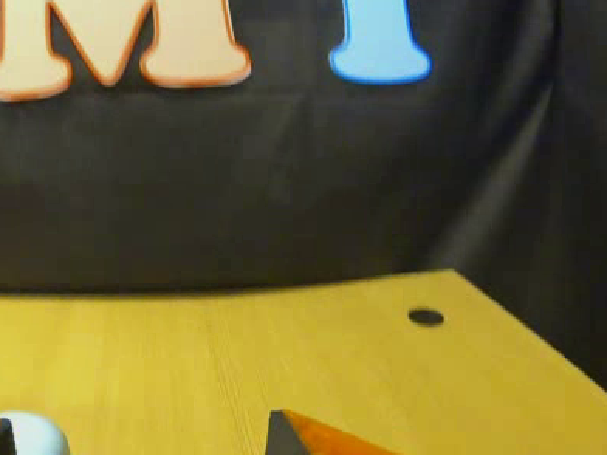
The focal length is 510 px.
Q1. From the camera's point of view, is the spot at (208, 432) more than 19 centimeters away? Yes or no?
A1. yes

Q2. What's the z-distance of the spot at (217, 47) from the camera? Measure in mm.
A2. 536 millimeters

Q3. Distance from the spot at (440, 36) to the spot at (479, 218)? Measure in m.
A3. 0.304 meters

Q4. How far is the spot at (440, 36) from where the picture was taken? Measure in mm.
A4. 636 millimeters

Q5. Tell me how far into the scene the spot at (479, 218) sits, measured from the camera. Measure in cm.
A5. 73.8 centimeters

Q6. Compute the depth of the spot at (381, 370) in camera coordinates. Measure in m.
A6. 0.514 meters

